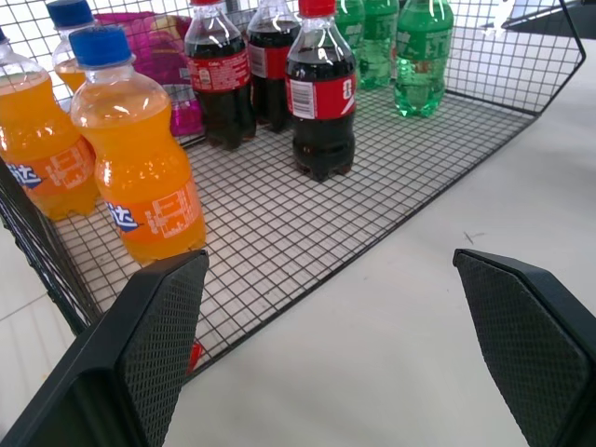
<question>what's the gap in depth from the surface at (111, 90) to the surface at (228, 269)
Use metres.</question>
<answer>0.069 m more distance.</answer>
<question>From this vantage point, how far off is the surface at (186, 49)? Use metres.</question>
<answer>The depth is 0.342 m.</answer>
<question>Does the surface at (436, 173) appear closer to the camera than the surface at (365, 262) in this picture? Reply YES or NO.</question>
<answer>NO</answer>
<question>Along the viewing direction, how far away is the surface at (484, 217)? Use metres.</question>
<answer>0.297 m or so.</answer>
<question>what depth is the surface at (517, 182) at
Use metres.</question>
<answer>It's about 0.331 m away.</answer>
